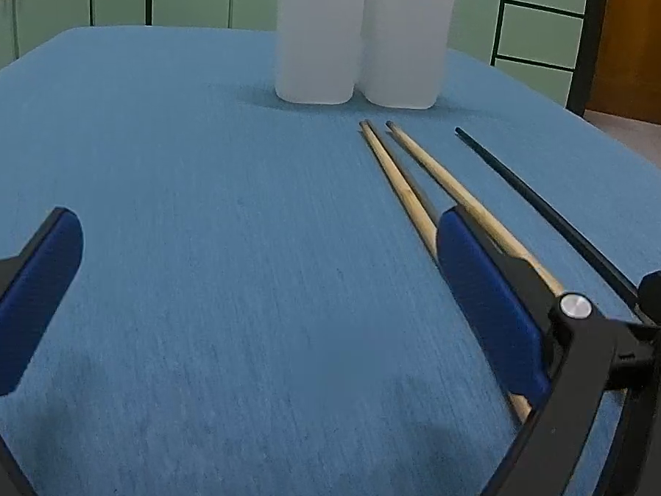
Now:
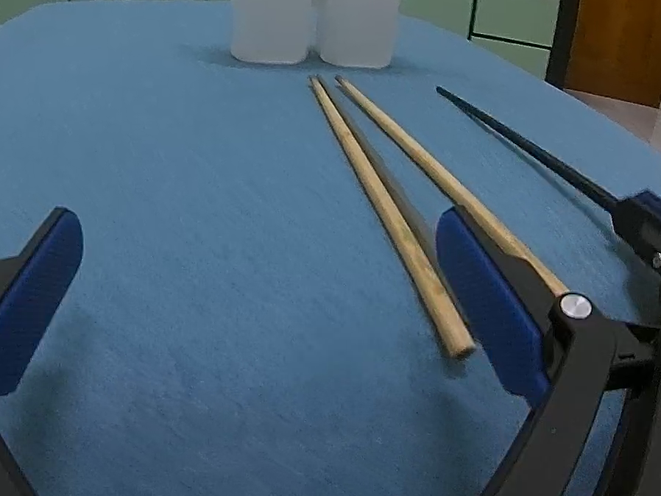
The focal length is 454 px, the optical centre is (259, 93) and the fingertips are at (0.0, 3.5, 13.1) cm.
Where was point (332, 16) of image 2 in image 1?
[380, 56]
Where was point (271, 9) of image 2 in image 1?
[319, 50]
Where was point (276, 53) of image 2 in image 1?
[321, 93]
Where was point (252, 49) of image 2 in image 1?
[297, 89]
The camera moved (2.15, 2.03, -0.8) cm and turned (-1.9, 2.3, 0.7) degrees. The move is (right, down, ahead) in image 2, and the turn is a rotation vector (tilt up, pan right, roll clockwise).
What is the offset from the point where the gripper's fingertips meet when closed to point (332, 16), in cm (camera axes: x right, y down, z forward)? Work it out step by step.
Same point in image 1: (380, 56)
Lens distortion: small
Without the rotation = (380, 56) rotated by (1.9, -2.3, -0.7) degrees = (360, 40)
Parallax in x = 360 − 332 = 28 px
Pixels from centre = 360 − 259 = 101 px
Depth = (focal length × move right − pixels from centre × move ahead) / parallax = (454 × 2.15 − 101 × (-0.8)) / 28 = (976.1 − (-80.8)) / 28 = 1056.9 / 28 = 37.7 cm
Right of the camera = (x − centre x) × depth / focal length = (332 − 259) × 37.7 / 454 = 6.1 cm
Down from the camera = (y − centre y) × depth / focal length = (16 − 93) × 37.7 / 454 = -6.4 cm
Offset = (right, down, depth) − fingertips = (6.1, -6.4, 37.7) − (0.0, 3.5, 13.1) = (6.1, -9.9, 24.6) cm
Between the fingers? no
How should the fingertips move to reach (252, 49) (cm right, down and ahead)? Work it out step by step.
Same point in image 1: (297, 89)
Lens distortion: small
Without the rotation = (297, 89) rotated by (1.9, -2.3, -0.7) degrees = (279, 74)
Parallax in x = 279 − 252 = 27 px
Pixels from centre = 279 − 259 = 20 px
Depth = (focal length × move right − pixels from centre × move ahead) / parallax = (454 × 2.15 − 20 × (-0.8)) / 27 = (976.1 − (-16)) / 27 = 992.1 / 27 = 36.7 cm
Right of the camera = (x − centre x) × depth / focal length = (252 − 259) × 36.7 / 454 = -0.6 cm
Down from the camera = (y − centre y) × depth / focal length = (49 − 93) × 36.7 / 454 = -3.6 cm
Offset = (right, down, depth) − fingertips = (-0.6, -3.6, 36.7) − (0.0, 3.5, 13.1) = (-0.6, -7.1, 23.6) cm
Between the fingers? no
